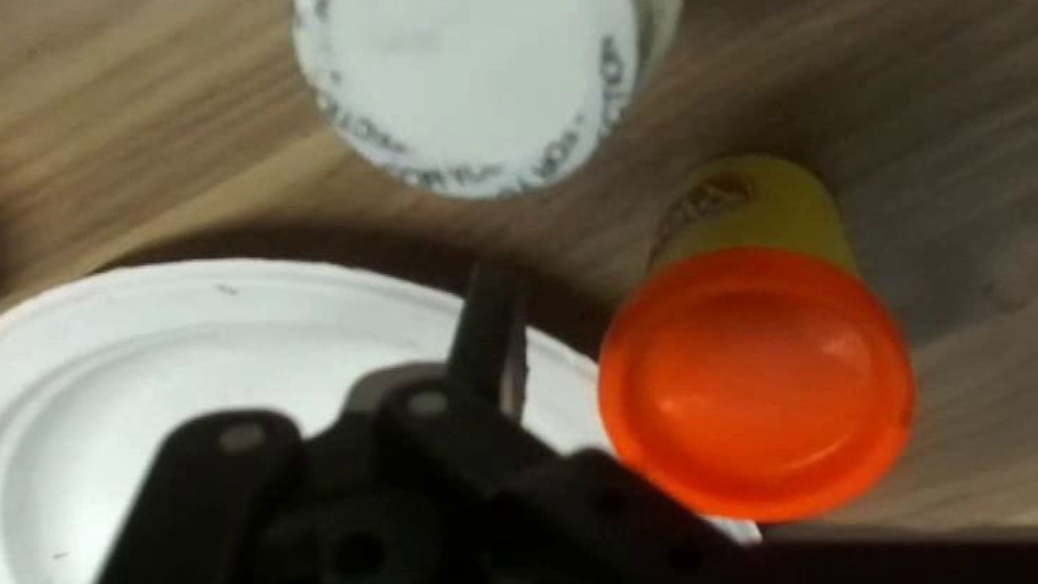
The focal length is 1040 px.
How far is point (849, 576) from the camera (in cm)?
9.0
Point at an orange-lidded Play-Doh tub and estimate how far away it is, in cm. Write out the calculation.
Location: (756, 384)
Opposite edges: (603, 423), (868, 288)
Span in pixels = √((868 − 603)² + (423 − 288)²) = 297 px
Real span ≈ 4.9 cm
Distance = focal length × real span / span in pixels = 1040 × 4.9 / 297 = 17.2 cm
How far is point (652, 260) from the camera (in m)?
0.186
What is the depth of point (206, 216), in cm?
23.1
